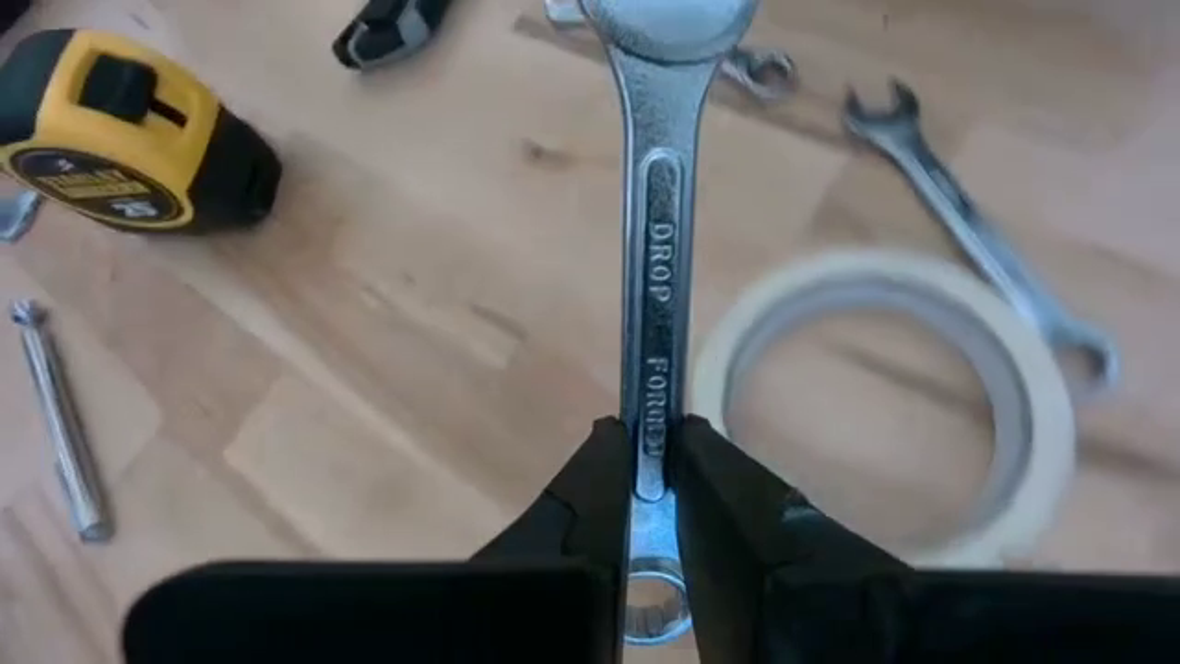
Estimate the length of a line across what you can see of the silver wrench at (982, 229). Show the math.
True size ~ 11.4 cm
Endpoints: (881, 111), (1114, 382)
Apparent size = sqrt((1114 - 881)**2 + (382 - 111)**2) = 357 px
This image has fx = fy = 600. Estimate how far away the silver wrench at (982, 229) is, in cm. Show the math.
Depth = focal length * true size / apparent size = 600 * 11.4 / 357 = 19.2 cm
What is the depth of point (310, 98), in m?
0.290
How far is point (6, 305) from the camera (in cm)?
28.9
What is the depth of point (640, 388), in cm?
9.5
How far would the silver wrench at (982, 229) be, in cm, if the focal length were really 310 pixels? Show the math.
Depth = focal length * true size / apparent size = 310 * 11.4 / 357 = 9.9 cm
